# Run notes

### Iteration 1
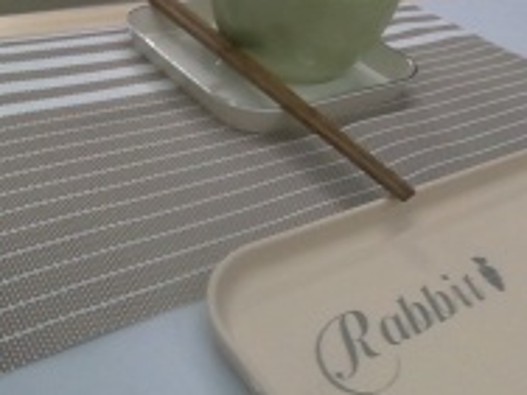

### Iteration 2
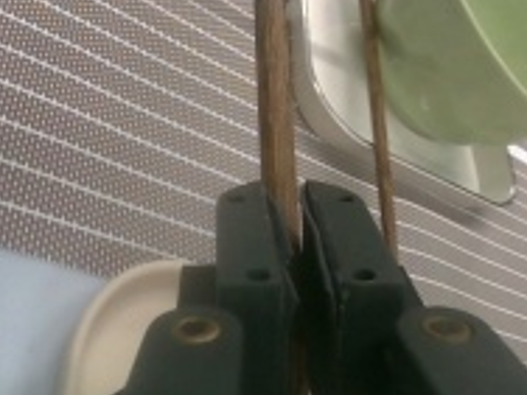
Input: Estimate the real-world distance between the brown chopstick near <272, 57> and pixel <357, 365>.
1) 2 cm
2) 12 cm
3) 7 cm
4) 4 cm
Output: 3
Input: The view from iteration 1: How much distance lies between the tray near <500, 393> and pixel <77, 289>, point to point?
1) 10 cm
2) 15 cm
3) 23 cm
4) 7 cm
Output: 2
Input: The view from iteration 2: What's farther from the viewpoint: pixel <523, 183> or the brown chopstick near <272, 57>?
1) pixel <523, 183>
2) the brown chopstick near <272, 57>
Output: 1
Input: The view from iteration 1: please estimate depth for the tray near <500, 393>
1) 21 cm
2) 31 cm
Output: 1
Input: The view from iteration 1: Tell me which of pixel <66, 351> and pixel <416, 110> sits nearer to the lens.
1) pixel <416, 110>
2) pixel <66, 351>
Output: 2
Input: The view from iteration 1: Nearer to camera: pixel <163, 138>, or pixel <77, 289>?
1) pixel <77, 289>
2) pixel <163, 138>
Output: 1
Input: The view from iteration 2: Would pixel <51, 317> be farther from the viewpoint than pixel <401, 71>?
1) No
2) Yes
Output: 1
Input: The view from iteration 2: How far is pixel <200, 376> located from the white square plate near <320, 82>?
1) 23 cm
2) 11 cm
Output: 1
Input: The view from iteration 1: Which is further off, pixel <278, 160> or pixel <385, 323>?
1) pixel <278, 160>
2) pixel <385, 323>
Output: 1
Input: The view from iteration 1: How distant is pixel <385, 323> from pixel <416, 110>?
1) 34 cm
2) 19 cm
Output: 2
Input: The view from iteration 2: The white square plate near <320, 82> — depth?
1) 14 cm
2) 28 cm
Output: 2
